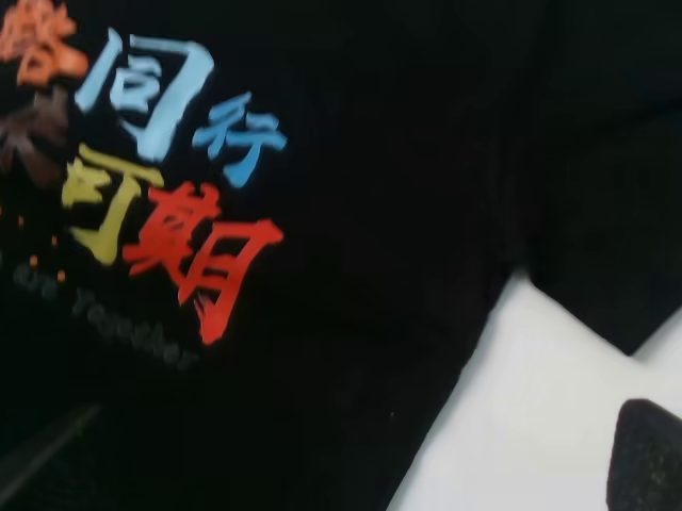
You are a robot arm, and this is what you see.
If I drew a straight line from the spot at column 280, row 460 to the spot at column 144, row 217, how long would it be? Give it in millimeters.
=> 133 mm
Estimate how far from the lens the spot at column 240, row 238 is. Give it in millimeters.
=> 313 mm
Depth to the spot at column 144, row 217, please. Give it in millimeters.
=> 313 mm
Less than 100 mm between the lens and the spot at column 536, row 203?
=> No
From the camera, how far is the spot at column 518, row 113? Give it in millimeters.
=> 317 mm
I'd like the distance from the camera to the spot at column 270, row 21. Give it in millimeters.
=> 328 mm
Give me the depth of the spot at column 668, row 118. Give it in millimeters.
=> 314 mm
